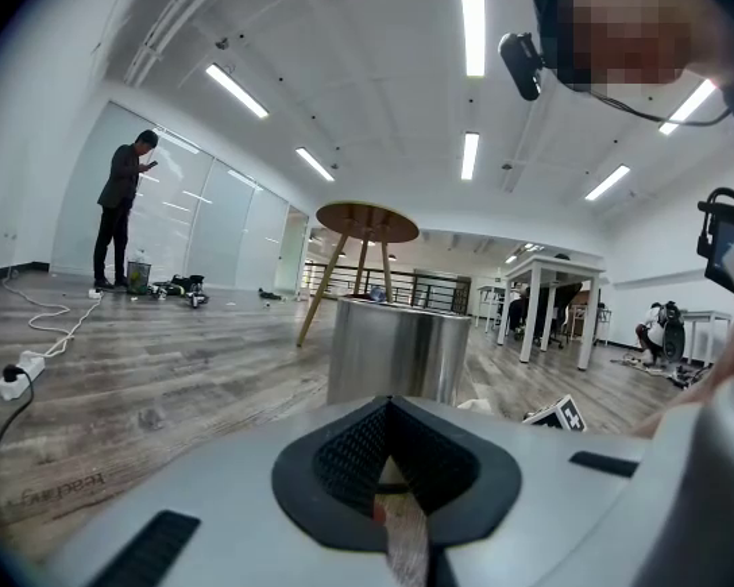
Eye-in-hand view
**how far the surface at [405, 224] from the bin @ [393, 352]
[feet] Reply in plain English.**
In the real scene, the surface at [405, 224] and the bin @ [393, 352] are separated by 2.9 feet, point to point.

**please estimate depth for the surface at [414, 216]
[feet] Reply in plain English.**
The estimated depth of the surface at [414, 216] from the camera is 15.7 feet.

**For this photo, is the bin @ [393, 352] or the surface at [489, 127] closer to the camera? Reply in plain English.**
Of the bin @ [393, 352] and the surface at [489, 127], nearest the camera position is the bin @ [393, 352].

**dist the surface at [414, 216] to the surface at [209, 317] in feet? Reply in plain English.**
The surface at [209, 317] lies at a distance from the surface at [414, 216] of about 15.5 feet.

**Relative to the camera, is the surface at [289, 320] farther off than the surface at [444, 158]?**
no

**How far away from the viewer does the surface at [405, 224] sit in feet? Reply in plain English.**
The surface at [405, 224] appears at a camera distance of 3.3 feet.

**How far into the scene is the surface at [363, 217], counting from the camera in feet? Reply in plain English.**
The surface at [363, 217] sits 3.4 feet from the camera.

